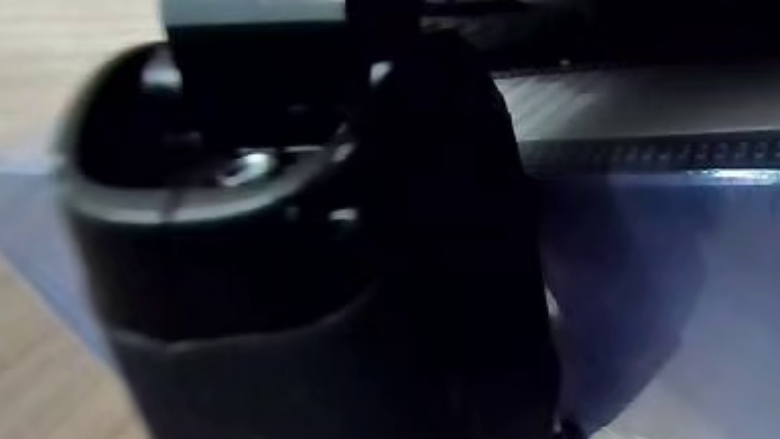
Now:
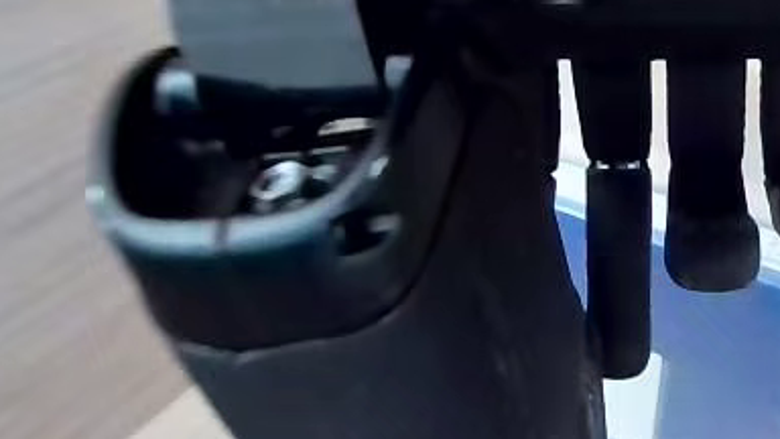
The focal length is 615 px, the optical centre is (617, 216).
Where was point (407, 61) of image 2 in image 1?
on the gripper
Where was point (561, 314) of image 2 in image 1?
on the gripper
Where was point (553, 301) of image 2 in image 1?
on the gripper
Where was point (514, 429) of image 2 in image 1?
on the gripper
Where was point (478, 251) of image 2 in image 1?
on the gripper
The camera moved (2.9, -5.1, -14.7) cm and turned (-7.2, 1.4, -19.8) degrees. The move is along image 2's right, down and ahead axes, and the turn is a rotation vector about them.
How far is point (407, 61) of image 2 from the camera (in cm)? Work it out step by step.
Match in image 1: it moves with the camera, so can't triangulate
Estimated depth ≈ 5.1 cm
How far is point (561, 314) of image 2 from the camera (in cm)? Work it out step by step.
Match in image 1: it moves with the camera, so can't triangulate
Estimated depth ≈ 7.3 cm
